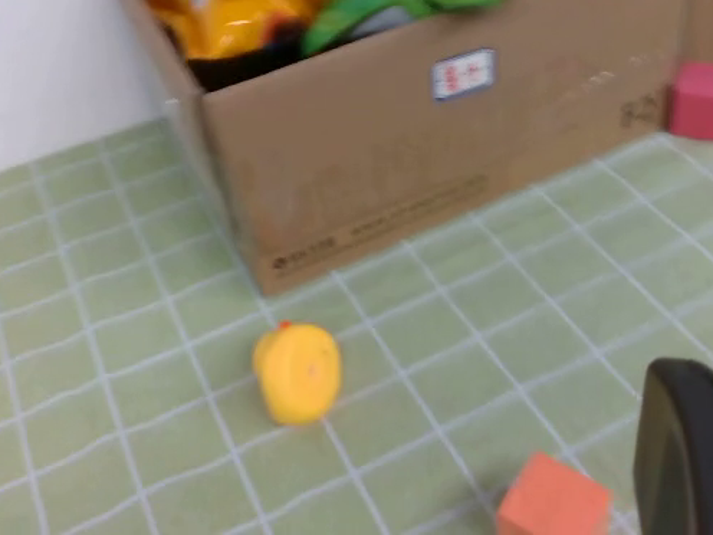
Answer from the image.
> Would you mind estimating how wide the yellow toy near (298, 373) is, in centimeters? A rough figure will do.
4
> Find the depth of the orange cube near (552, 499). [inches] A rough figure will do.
15
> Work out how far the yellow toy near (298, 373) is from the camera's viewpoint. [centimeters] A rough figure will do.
44
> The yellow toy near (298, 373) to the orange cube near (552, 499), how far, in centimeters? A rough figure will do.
14
